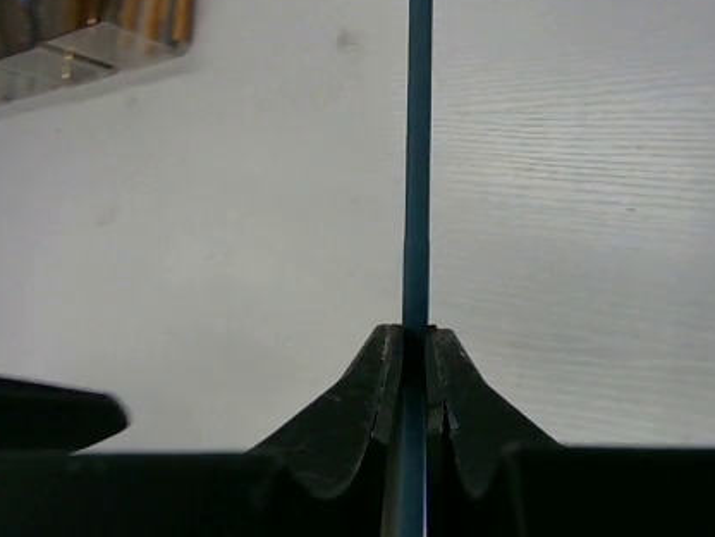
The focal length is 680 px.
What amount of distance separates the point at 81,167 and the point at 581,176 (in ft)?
1.268

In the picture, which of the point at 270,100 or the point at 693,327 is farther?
the point at 270,100

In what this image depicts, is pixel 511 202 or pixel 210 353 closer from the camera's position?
pixel 511 202

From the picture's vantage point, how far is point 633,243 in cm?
26.4

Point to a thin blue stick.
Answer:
(420, 95)

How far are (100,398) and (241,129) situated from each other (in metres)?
0.235

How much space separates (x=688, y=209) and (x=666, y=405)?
0.076 metres

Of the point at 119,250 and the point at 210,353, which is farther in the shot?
the point at 119,250

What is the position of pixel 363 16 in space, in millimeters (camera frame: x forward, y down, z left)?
(361, -136, -4)

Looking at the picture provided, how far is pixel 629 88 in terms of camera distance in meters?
0.269

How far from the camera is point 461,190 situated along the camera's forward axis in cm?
31.5

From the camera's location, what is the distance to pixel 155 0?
0.469 m

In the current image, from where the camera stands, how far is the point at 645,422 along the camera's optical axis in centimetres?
25.6

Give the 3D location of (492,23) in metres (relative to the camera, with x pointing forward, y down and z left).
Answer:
(0.312, -0.116, -0.064)

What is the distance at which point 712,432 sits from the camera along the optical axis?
0.240 metres

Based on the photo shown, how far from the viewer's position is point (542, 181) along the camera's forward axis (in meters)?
0.290

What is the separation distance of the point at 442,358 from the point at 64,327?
457 millimetres

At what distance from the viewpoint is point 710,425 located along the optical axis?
0.791ft
